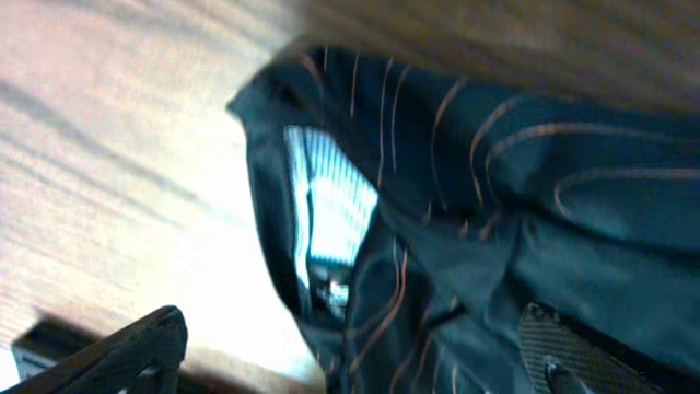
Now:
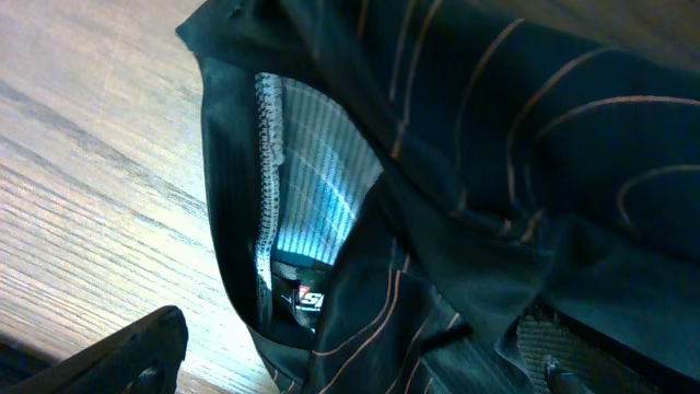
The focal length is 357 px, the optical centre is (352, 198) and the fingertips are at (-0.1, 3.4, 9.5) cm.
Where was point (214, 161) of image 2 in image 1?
[259, 193]
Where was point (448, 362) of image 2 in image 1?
[453, 335]
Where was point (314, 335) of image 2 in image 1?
[344, 320]
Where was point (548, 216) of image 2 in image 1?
[503, 214]
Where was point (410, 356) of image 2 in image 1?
[423, 331]
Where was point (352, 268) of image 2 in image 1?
[367, 265]
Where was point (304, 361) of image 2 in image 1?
[339, 342]
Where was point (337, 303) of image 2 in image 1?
[358, 293]
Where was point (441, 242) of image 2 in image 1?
[424, 243]
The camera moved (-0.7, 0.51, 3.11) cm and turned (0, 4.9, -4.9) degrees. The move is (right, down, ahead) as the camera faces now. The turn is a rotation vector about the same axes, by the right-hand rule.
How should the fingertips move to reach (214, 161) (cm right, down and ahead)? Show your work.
In image 1: (259, 193)
Lens distortion: small
Without the rotation = (259, 193) rotated by (0, -4.9, 4.9) degrees = (226, 183)
Shift in y = 183 - 161 = 22 px
Pixels from centre = 183 - 198 = -15 px
Depth = (focal length · move down - pixels from centre · move ahead) / shift = (357 · 0.51 - (-15) · 3.11) / 22 = (182.07 - (-46.65)) / 22 = 228.72 / 22 = 10.4 cm
Right of the camera = (x - centre x) · depth / focal length = (214 - 352) · 10.4 / 357 = -4.0 cm
Down from the camera = (y - centre y) · depth / focal length = (161 - 198) · 10.4 / 357 = -1.1 cm
From the fingertips = (right, down, depth) - fingertips = (-4.0, -1.1, 10.4) - (-0.1, 3.4, 9.5) = (-3.9, -4.5, 0.9) cm
Between the fingers? no
